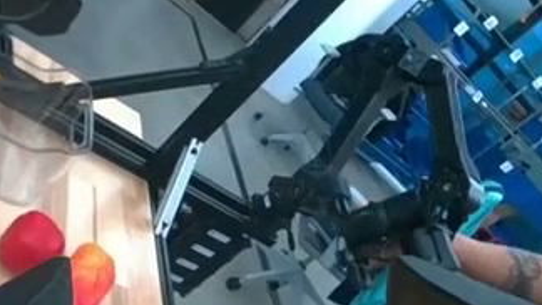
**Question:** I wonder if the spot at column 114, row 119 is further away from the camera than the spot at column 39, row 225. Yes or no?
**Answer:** yes

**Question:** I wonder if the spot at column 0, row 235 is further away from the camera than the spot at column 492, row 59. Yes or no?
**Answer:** no

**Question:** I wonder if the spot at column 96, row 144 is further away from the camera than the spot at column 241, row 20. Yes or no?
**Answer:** no

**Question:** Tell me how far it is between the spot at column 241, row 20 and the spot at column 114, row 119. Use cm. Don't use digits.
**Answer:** four hundred sixty-five centimetres

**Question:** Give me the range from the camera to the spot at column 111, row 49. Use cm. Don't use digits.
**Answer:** three hundred twenty-four centimetres

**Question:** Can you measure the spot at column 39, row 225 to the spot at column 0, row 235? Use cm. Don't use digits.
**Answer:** four centimetres

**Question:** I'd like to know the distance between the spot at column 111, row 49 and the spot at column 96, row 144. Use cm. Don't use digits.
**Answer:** two hundred sixty-three centimetres

